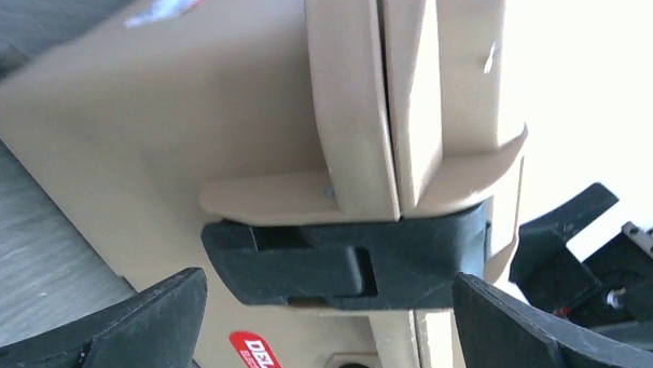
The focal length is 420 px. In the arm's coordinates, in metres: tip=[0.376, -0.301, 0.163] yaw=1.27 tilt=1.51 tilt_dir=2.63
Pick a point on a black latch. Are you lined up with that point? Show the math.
Black latch: at (394, 266)
Spot straight below the gripper: (9, 306)
Offset right in the image ≈ 0.008 m
Offset up in the image ≈ 0.007 m
Image right, in the arm's axes = (cos(yaw), sin(yaw)) = (cos(1.27), sin(1.27)) = (0.296, 0.955)
Image up, in the arm's axes = (-sin(yaw), cos(yaw)) = (-0.955, 0.296)
Move = offset right * image right + offset up * image up = 0.008 * (0.296, 0.955) + 0.007 * (-0.955, 0.296) = (-0.004, 0.010) m
Goal = tip + move = (0.376, -0.301) + (-0.004, 0.010) = (0.372, -0.291) m
Length of the move = sqrt((-0.004)^2 + 0.010^2) = 0.011 m
Lined up (within 0.02 m)? 0.011 < 0.02, so yes
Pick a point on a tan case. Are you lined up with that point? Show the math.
Tan case: at (241, 109)
Spot straight below the gripper: (9, 306)
Offset right in the image ≈ -0.038 m (as if seen from straight overhead; perspective puts the point's pixel right of the landing spot)
Offset up in the image ≈ 0.049 m
Image right, in the arm's axes = (cos(yaw), sin(yaw)) = (cos(1.27), sin(1.27)) = (0.296, 0.955)
Image up, in the arm's axes = (-sin(yaw), cos(yaw)) = (-0.955, 0.296)
Move = offset right * image right + offset up * image up = -0.038 * (0.296, 0.955) + 0.049 * (-0.955, 0.296) = (-0.058, -0.022) m
Goal = tip + move = (0.376, -0.301) + (-0.058, -0.022) = (0.318, -0.323) m
Length of the move = sqrt((-0.058)^2 + (-0.022)^2) = 0.062 m
Lined up (within 0.02 m)? 0.062 >= 0.02, so no
